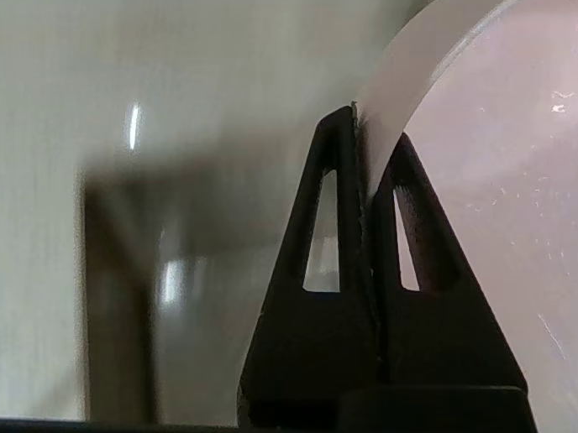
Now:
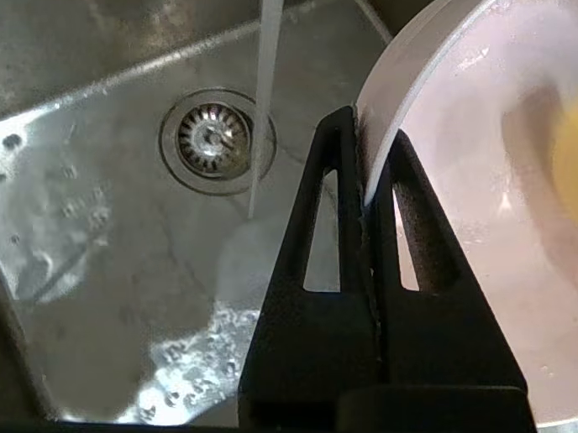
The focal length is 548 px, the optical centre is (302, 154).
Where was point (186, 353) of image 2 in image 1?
out of view
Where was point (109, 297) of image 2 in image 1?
out of view
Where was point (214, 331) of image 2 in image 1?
out of view
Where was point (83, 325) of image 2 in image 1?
out of view
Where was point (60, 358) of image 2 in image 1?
out of view
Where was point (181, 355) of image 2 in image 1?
out of view
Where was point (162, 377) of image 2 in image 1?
out of view
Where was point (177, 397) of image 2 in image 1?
out of view
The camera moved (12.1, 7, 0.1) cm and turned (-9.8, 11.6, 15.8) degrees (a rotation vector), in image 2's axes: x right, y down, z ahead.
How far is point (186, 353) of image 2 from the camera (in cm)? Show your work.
Match in image 1: out of view, so can't triangulate
Depth by eye ≈ 49.1 cm
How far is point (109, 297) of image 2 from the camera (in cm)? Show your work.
Match in image 1: out of view, so can't triangulate
Depth by eye ≈ 49.7 cm
